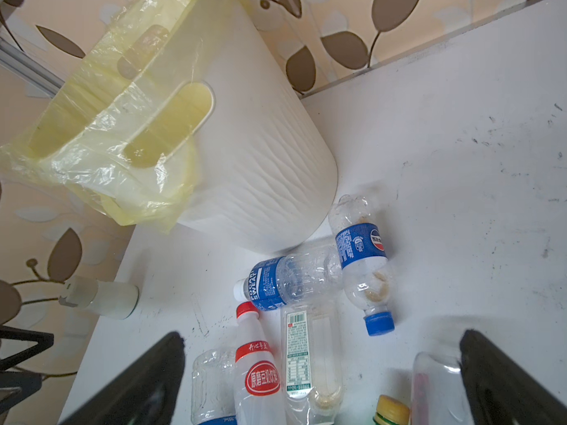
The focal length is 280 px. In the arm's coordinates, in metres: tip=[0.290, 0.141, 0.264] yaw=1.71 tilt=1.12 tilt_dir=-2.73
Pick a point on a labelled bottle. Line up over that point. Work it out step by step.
Labelled bottle: at (311, 374)
Where the gripper would land: (442, 378)
Offset right in the picture ≈ -0.119 m
Offset up in the picture ≈ 0.003 m
Picture right, in the arm's axes = (cos(yaw), sin(yaw)) = (cos(1.71), sin(1.71)) = (-0.139, 0.990)
Picture up, in the arm's axes = (-sin(yaw), cos(yaw)) = (-0.990, -0.139)
Move = offset right * picture right + offset up * picture up = -0.119 * (-0.139, 0.990) + 0.003 * (-0.990, -0.139) = (0.014, -0.118) m
Target = tip + move = (0.290, 0.141) + (0.014, -0.118) = (0.304, 0.023) m
Length of the move = sqrt(0.014^2 + (-0.118)^2) = 0.119 m
Already lined up (within 0.02 m)? 0.119 >= 0.02, so no
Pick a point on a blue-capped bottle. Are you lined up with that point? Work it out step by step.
Blue-capped bottle: at (358, 240)
Where the gripper would land: (442, 378)
Offset right in the picture ≈ -0.055 m
Offset up in the picture ≈ 0.127 m
Picture right, in the arm's axes = (cos(yaw), sin(yaw)) = (cos(1.71), sin(1.71)) = (-0.139, 0.990)
Picture up, in the arm's axes = (-sin(yaw), cos(yaw)) = (-0.990, -0.139)
Move = offset right * picture right + offset up * picture up = -0.055 * (-0.139, 0.990) + 0.127 * (-0.990, -0.139) = (-0.118, -0.072) m
Target = tip + move = (0.290, 0.141) + (-0.118, -0.072) = (0.172, 0.069) m
Length of the move = sqrt((-0.118)^2 + (-0.072)^2) = 0.138 m
Lined up (within 0.02 m)? 0.138 >= 0.02, so no
